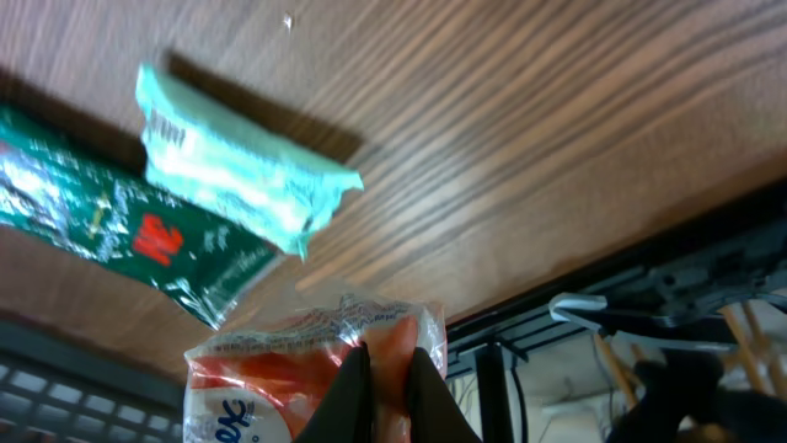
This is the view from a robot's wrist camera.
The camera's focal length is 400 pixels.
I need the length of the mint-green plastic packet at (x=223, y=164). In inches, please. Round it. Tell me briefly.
Roughly 4in.

